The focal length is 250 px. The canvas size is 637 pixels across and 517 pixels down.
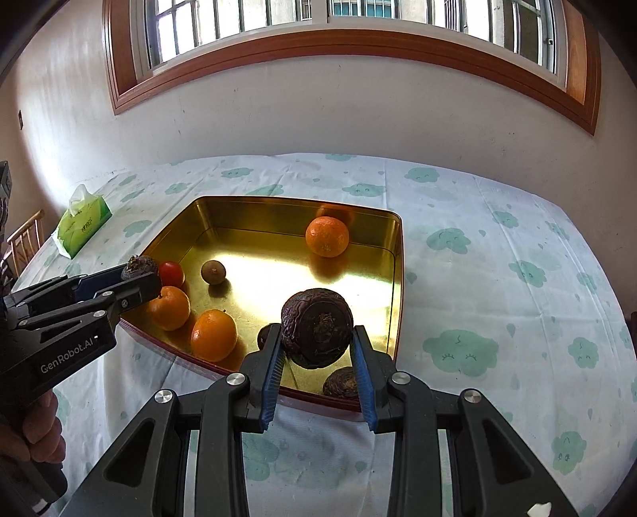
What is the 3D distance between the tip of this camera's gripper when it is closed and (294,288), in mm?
100

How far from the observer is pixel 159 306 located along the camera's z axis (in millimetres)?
175

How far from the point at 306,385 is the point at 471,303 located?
168 millimetres

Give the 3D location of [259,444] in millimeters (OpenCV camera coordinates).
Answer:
(-39, 118, 132)

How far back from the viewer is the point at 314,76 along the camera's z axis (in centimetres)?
42.8

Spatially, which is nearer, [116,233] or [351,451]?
[351,451]

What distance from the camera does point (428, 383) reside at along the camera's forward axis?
155mm

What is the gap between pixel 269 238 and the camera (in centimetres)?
27.6

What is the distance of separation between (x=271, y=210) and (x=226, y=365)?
0.541 ft

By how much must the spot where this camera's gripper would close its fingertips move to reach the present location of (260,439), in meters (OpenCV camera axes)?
(-0.040, 0.079, 0.005)

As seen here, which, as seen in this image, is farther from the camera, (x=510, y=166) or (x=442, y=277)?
(x=510, y=166)

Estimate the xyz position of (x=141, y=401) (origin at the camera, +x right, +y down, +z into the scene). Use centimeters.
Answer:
(-14.8, 11.1, 14.4)

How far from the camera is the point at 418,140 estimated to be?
1.571 ft

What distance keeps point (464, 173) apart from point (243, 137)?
54.7 centimetres

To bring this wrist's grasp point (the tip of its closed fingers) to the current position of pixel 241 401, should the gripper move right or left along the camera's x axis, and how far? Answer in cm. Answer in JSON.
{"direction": "left", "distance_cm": 2.6}

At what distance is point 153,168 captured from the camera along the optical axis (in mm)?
524

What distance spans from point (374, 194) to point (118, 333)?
0.375m

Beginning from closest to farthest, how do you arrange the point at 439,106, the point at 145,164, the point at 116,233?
the point at 116,233
the point at 439,106
the point at 145,164

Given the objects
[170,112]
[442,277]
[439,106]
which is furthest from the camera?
[170,112]

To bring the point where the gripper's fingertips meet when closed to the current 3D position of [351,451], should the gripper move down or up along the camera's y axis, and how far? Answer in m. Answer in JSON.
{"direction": "down", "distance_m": 0.082}

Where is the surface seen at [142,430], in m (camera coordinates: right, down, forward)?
(-0.053, 0.048, 0.047)

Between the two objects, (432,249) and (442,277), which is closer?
(442,277)

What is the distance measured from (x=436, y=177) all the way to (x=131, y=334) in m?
0.498

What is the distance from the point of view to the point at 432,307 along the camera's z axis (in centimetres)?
20.3

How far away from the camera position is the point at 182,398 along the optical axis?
0.069 meters

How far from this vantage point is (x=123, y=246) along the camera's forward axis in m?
0.290

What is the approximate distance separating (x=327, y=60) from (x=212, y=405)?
0.606 meters
